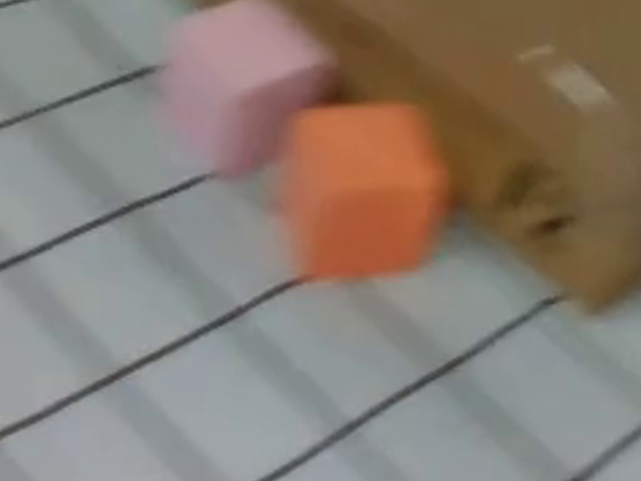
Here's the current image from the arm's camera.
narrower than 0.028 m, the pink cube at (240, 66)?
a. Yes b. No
b
